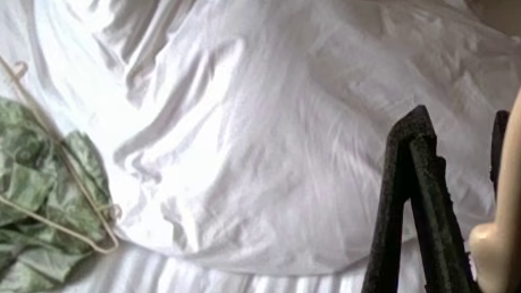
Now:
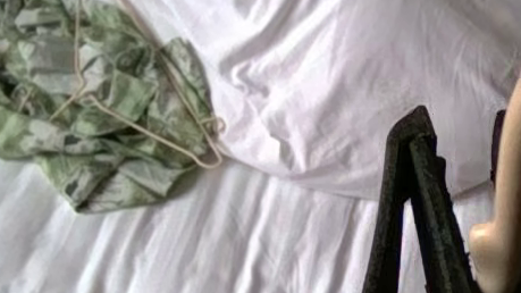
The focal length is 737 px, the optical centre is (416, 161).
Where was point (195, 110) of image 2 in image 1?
[93, 198]
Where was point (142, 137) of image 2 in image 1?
[41, 226]
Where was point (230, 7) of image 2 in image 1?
[123, 101]
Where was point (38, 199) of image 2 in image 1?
out of view
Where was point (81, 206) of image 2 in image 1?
out of view
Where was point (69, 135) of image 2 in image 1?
out of view
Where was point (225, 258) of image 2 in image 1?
out of view
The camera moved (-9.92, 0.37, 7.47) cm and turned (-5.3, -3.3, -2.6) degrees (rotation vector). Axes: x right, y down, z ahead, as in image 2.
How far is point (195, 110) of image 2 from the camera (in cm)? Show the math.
Match in image 1: (93, 198)
Lens distortion: small
Corrected for the turn = (93, 198) rotated by (5.3, 3.3, 2.6) degrees = (142, 116)
Disparity in x = 142 − 195 = -53 px
Pixels from centre = 142 − 416 = -274 px
Depth = (focal length × move right − pixels from centre × move ahead) ÷ disparity = (737 × (-9.92) − (-274) × 7.47) ÷ (-53) = (-7311.04 − (-2046.78)) ÷ (-53) = -5264.26 ÷ (-53) = 99.3 cm
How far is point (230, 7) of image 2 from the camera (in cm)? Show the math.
Match in image 1: (123, 101)
Lens distortion: small
Corrected for the turn = (123, 101) rotated by (5.3, 3.3, 2.6) degrees = (172, 21)
Disparity in x = 172 − 230 = -58 px
Pixels from centre = 172 − 416 = -244 px
Depth = (focal length × move right − pixels from centre × move ahead) ÷ disparity = (737 × (-9.92) − (-244) × 7.47) ÷ (-58) = (-7311.04 − (-1822.68)) ÷ (-58) = -5488.36 ÷ (-58) = 94.6 cm
